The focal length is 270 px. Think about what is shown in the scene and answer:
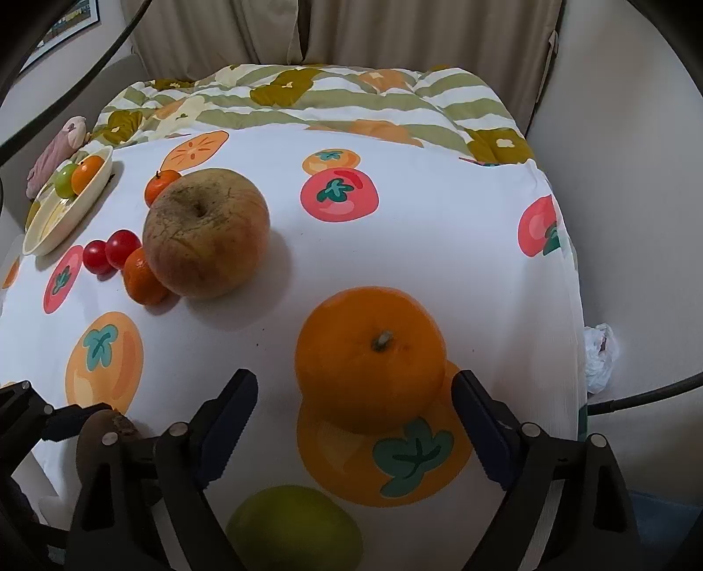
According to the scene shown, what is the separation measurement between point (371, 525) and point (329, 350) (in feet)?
0.300

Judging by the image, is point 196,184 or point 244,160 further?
point 244,160

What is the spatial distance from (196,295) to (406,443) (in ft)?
0.413

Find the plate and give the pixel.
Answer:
[48,229]

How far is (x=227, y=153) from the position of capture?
22.1cm

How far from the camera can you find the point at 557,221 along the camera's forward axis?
0.449 ft

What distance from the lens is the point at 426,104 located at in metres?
0.542

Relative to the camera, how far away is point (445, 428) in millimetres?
117

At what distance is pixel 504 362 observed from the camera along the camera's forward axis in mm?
129

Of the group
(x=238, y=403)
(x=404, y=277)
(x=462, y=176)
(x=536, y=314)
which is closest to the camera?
(x=238, y=403)

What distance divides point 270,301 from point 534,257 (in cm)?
16.9

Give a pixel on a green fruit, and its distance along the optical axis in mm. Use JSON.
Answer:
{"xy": [295, 527], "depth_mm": 63}

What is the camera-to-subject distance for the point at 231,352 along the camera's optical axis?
13.3cm

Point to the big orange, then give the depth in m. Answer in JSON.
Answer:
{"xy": [369, 356], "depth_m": 0.085}

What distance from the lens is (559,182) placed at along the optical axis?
0.651 m

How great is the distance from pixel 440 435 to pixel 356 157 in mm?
217

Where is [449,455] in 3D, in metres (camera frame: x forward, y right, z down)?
(0.111, 0.048, 0.076)

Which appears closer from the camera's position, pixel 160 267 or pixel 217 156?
pixel 160 267

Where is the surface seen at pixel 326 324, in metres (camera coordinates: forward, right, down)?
(0.096, -0.009, 0.009)

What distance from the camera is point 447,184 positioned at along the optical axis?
19.7cm

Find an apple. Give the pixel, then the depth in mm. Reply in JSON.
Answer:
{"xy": [207, 233], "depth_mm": 103}
